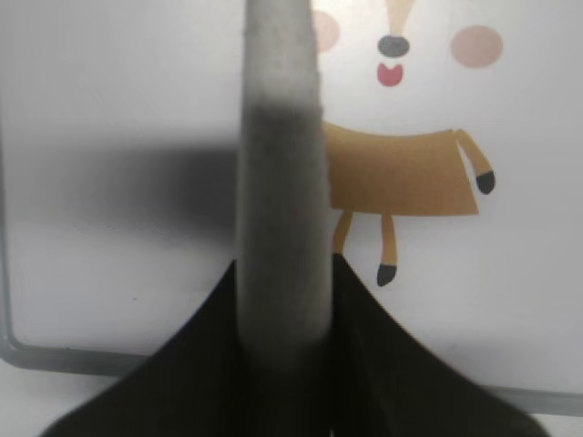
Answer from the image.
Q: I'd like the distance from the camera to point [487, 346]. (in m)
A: 0.140 metres
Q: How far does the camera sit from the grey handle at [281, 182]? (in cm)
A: 8.5 centimetres
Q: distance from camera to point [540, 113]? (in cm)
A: 12.2 centimetres
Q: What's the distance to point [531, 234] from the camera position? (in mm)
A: 130 millimetres
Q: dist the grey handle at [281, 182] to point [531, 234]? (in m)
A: 0.085 metres
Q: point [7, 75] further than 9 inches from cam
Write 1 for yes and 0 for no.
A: 0
